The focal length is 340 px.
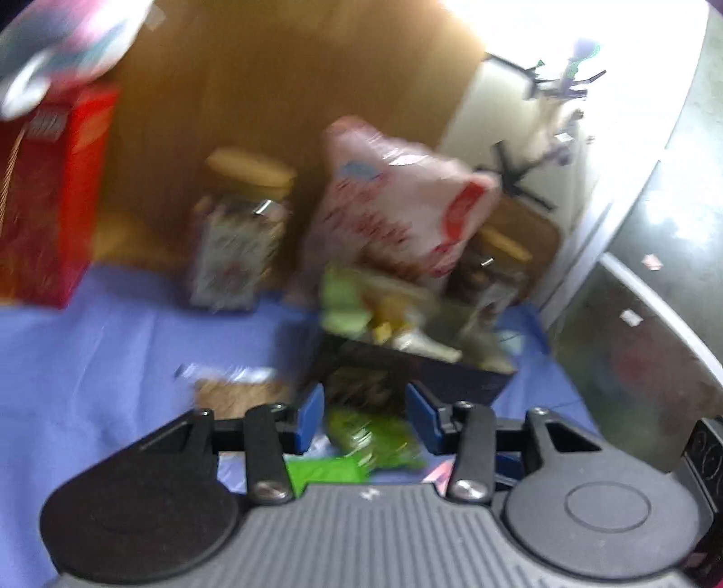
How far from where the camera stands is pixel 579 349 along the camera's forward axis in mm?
610

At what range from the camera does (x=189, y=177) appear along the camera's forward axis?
0.314 m

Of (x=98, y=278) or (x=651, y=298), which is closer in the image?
(x=98, y=278)

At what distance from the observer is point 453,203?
400 millimetres

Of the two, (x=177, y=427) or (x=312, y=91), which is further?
(x=312, y=91)

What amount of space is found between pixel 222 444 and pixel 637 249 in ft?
2.397

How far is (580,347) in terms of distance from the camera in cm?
61.0

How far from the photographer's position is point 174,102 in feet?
0.838

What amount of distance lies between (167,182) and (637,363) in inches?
31.53

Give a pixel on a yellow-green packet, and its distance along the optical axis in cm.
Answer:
(370, 434), 27.5 cm

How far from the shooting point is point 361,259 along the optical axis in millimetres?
387

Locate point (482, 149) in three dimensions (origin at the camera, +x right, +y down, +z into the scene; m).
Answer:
(0.166, -0.236, 0.436)

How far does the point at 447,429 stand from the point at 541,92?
21.00 inches

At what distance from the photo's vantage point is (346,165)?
0.337 m

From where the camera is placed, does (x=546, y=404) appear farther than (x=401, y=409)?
Yes

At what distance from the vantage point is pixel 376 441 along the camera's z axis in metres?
0.274

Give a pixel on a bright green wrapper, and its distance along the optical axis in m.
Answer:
[325,470], 0.217 m

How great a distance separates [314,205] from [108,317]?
26.3cm

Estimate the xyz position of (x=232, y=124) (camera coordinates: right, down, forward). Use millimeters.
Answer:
(-145, -199, 300)
